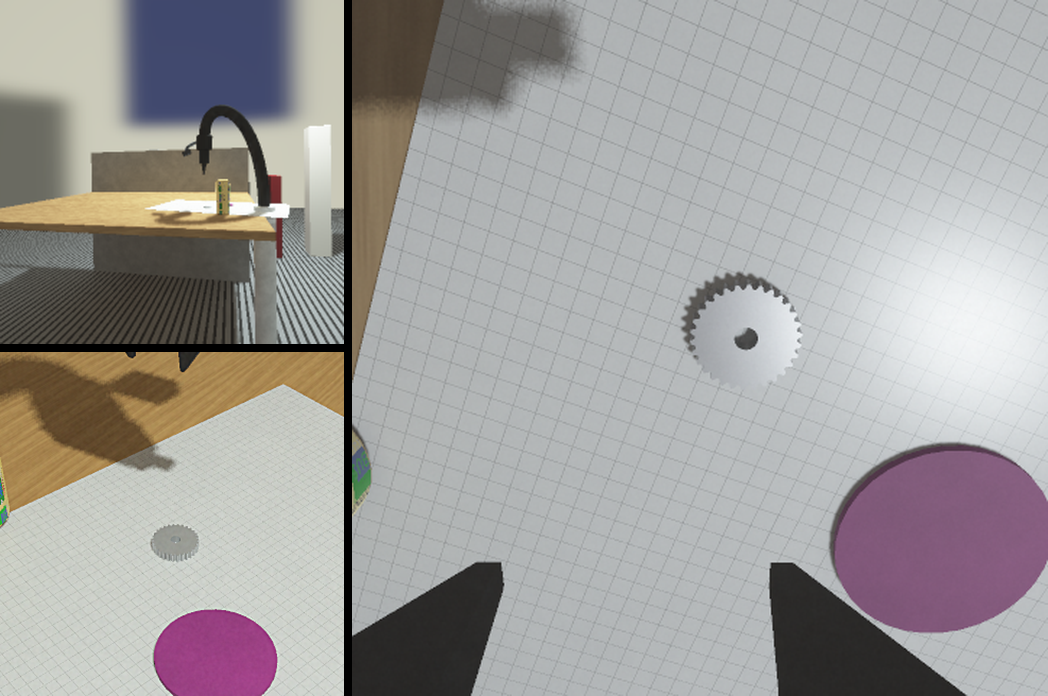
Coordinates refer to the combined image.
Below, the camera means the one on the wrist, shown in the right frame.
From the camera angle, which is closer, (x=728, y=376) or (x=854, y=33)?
(x=854, y=33)

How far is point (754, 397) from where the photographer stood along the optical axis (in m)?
0.265

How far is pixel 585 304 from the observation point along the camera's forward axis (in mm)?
252

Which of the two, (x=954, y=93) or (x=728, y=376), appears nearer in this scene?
(x=954, y=93)

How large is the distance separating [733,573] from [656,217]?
0.486ft

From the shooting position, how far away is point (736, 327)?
0.247 m

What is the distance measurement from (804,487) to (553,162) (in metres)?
0.151

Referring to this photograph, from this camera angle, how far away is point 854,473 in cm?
27.6

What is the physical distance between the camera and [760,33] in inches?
8.68

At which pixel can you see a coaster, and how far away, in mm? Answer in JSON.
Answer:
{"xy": [942, 538], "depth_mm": 282}

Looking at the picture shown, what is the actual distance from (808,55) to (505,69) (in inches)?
3.70

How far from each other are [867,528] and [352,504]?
191mm

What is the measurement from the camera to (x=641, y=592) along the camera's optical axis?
29.6 centimetres

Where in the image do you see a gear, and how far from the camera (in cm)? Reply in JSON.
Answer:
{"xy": [735, 316], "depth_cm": 24.6}

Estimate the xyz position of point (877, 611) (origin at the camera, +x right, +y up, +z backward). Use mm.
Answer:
(73, -108, -295)

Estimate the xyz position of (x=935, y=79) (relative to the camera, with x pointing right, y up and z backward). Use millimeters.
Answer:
(74, 85, -225)

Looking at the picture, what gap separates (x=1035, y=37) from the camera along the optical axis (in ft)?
0.724

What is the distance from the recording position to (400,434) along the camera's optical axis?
10.64 inches
